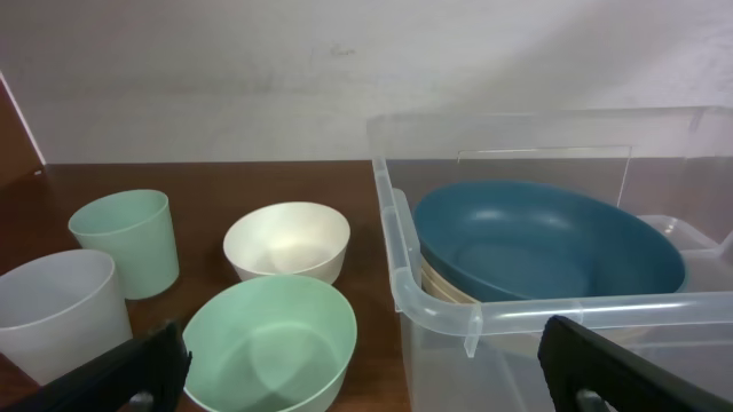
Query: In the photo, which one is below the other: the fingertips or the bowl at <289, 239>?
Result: The fingertips
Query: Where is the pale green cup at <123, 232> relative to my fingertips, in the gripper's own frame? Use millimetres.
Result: left 198, then down 78, then forward 188
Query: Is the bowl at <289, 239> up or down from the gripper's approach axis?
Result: down
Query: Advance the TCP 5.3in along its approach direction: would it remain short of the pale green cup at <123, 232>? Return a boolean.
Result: True
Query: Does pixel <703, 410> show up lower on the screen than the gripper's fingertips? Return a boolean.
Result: True
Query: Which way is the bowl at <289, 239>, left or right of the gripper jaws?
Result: left
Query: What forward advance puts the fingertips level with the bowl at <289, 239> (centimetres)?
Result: 27.6
